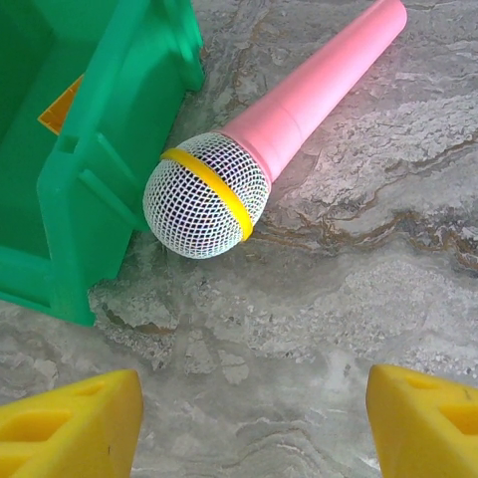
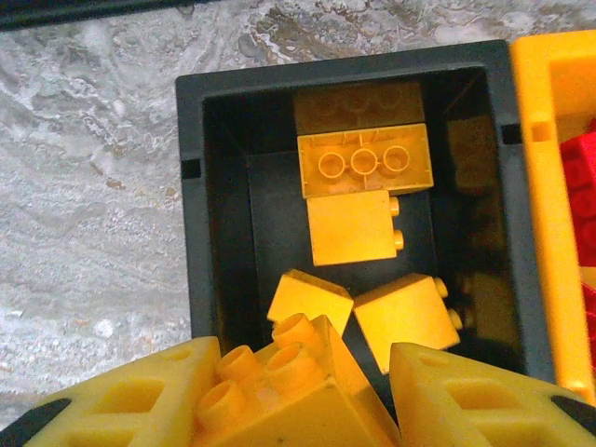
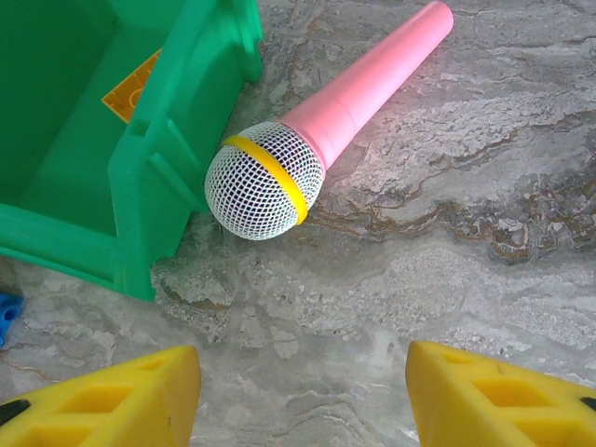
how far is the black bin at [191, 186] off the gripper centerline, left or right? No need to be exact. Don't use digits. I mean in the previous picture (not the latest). Left by four centimetres.
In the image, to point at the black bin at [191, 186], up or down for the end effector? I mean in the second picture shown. Up.
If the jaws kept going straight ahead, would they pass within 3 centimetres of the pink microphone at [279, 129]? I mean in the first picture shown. Nope.
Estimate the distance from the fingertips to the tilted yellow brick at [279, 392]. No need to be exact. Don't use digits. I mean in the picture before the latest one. Three centimetres.
